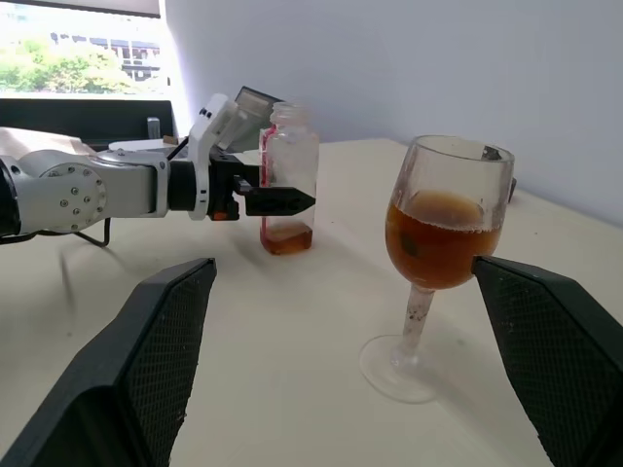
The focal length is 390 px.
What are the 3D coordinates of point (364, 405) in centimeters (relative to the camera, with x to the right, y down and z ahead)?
(4.1, 12.3, 27.6)

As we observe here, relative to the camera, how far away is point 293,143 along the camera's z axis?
1.232ft

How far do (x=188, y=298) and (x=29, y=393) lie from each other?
0.874 feet

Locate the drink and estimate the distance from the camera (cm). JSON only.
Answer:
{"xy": [287, 238], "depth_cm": 43.4}

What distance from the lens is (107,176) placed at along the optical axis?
31.7 cm

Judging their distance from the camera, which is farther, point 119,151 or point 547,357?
point 119,151

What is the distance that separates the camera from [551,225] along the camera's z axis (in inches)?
23.52

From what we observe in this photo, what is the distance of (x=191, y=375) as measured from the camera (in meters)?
0.084

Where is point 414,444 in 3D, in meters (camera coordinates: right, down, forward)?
(0.070, 0.138, 0.251)

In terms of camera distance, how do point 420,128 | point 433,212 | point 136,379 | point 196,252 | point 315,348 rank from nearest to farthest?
point 136,379 < point 433,212 < point 315,348 < point 196,252 < point 420,128

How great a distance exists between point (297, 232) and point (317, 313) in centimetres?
10.7

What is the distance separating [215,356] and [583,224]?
607 mm

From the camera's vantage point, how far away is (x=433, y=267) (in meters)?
0.236

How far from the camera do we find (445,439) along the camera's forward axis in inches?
10.10

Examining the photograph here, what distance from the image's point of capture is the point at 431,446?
0.251m

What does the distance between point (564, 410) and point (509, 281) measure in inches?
1.10

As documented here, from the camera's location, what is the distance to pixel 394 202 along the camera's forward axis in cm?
25.1
